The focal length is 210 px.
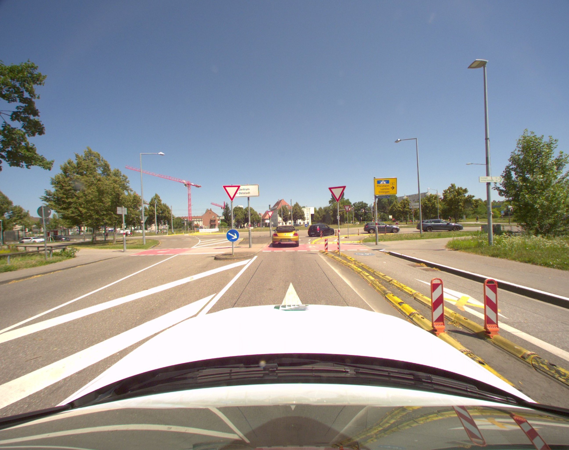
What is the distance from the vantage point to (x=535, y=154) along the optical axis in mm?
12063

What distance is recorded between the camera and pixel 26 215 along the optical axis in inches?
1827

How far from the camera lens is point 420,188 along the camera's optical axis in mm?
21001

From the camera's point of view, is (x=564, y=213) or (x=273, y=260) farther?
(x=564, y=213)

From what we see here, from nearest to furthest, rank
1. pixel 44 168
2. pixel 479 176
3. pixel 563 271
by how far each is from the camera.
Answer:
1. pixel 563 271
2. pixel 479 176
3. pixel 44 168

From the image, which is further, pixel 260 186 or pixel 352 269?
pixel 260 186

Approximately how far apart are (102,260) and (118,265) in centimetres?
308

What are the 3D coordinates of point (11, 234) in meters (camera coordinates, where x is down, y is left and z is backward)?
(2.92, 73.19, -56.31)

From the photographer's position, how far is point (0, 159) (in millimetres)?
12568

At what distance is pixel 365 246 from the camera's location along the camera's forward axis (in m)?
13.7

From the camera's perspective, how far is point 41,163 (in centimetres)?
1222

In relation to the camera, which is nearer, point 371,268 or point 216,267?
point 371,268

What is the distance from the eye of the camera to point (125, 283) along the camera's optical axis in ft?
20.7

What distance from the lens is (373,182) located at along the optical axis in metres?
14.0

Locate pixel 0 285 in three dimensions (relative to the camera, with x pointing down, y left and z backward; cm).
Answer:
(207, 969, -716)

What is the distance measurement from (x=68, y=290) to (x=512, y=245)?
1457 centimetres

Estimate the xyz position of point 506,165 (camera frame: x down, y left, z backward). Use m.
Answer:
(-3.39, -12.92, -12.61)

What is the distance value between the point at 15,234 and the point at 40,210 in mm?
75020

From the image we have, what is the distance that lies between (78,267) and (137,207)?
18.0 metres

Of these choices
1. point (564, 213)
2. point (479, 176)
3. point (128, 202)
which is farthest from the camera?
point (128, 202)

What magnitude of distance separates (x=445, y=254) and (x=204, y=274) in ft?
30.4

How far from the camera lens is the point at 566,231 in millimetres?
11475

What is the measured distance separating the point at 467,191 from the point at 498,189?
163ft
